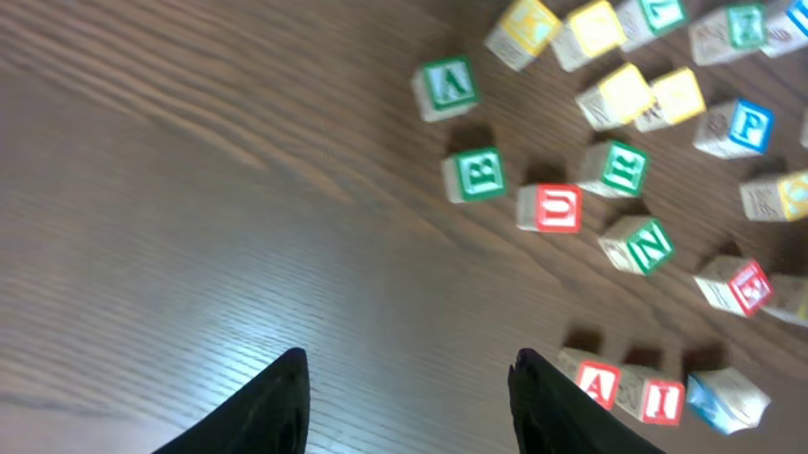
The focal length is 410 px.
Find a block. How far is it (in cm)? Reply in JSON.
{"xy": [635, 241], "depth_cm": 27.5}
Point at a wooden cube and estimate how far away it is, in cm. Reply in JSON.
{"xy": [734, 283], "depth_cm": 28.7}
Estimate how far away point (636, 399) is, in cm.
28.1
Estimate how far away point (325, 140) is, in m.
0.272
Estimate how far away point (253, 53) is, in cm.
26.3
